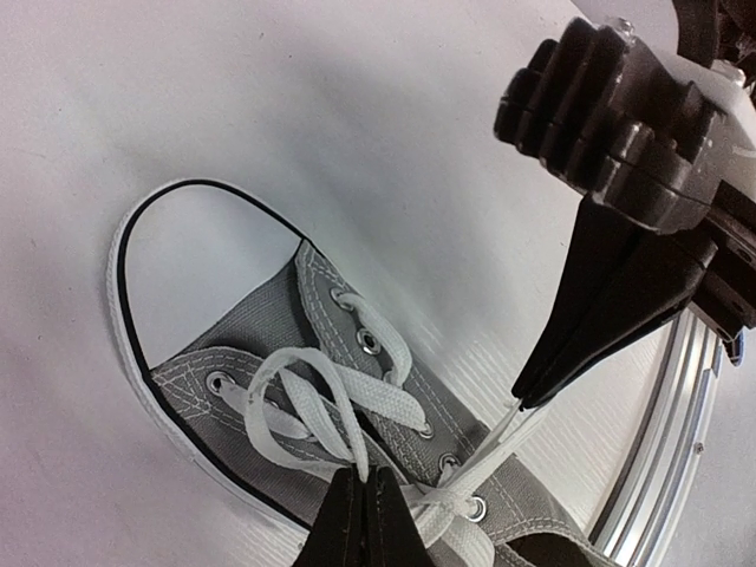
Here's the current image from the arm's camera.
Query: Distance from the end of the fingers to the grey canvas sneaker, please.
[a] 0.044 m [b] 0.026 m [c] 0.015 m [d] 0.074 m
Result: [a] 0.044 m
